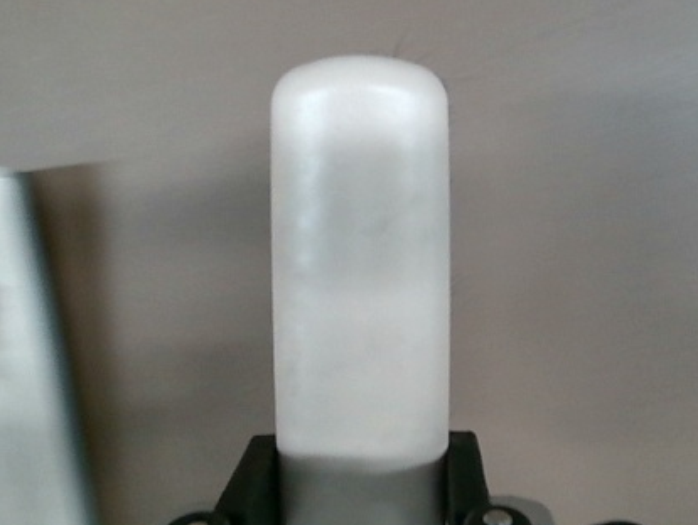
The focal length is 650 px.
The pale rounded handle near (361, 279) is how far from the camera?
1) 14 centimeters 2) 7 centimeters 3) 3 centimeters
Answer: 1
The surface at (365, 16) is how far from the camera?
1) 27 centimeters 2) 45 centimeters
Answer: 1
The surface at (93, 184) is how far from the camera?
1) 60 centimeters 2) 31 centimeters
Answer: 2
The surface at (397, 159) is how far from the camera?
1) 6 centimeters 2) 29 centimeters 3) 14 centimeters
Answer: 3
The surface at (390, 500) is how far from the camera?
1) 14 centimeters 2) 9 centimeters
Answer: 1
